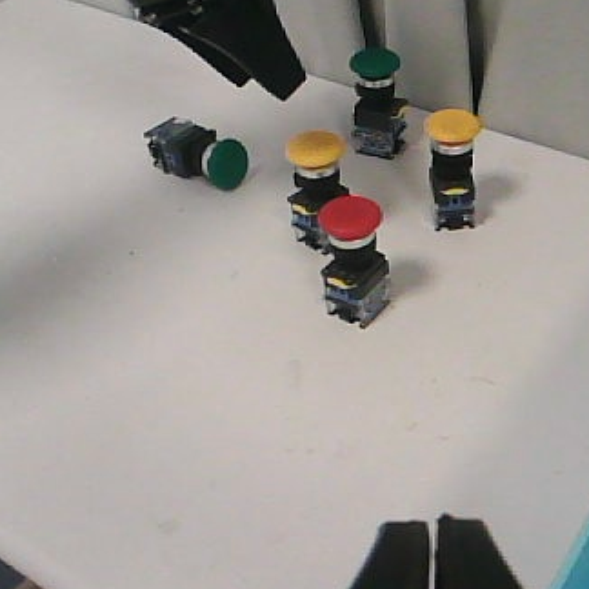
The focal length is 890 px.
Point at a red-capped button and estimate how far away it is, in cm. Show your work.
Pixel: (351, 217)
Edges: (319, 218), (380, 218)
Apparent size = 380 - 319 = 61 px
Real size ≈ 3.7 cm
Depth = focal length · real size / apparent size = 890 · 3.7 / 61 = 54.0 cm
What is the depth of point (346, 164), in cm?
71.6
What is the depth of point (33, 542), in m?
0.470
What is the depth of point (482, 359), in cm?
56.0
